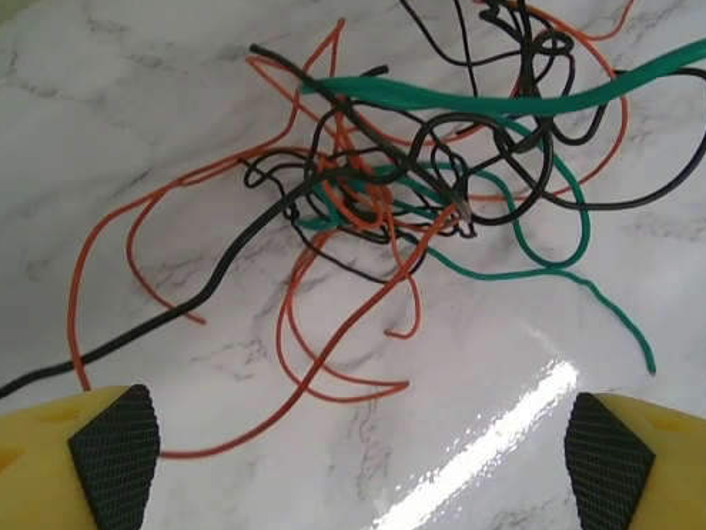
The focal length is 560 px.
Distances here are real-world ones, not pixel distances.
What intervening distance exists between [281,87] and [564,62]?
132 mm

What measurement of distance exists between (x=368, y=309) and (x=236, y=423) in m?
0.067

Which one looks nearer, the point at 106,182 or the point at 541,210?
the point at 106,182

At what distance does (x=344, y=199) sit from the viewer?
21.9cm

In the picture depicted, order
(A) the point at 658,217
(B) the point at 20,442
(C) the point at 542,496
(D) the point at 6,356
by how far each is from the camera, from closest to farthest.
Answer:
1. (B) the point at 20,442
2. (D) the point at 6,356
3. (C) the point at 542,496
4. (A) the point at 658,217

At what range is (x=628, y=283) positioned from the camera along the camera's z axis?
249mm

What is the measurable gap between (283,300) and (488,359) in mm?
89

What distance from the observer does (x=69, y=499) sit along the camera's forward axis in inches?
2.92

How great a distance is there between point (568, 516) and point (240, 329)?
0.157 m

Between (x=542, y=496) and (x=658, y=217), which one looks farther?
(x=658, y=217)

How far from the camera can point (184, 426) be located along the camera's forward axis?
20.9cm

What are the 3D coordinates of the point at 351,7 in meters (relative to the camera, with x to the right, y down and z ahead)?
(-0.001, -0.110, 0.235)

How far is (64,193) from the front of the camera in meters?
0.207

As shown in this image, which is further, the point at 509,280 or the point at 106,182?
the point at 509,280

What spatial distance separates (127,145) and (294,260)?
0.256 feet

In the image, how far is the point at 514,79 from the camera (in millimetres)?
247

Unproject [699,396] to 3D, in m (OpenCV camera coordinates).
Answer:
(0.157, 0.059, 0.251)

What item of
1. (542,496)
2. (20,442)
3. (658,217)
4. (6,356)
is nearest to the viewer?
(20,442)

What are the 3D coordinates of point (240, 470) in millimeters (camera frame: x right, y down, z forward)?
(-42, 77, 211)

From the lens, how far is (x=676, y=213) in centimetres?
25.7

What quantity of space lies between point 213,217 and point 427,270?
8.9cm

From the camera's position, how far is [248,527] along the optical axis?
0.688 ft

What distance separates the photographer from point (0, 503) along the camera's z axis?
6.2 cm
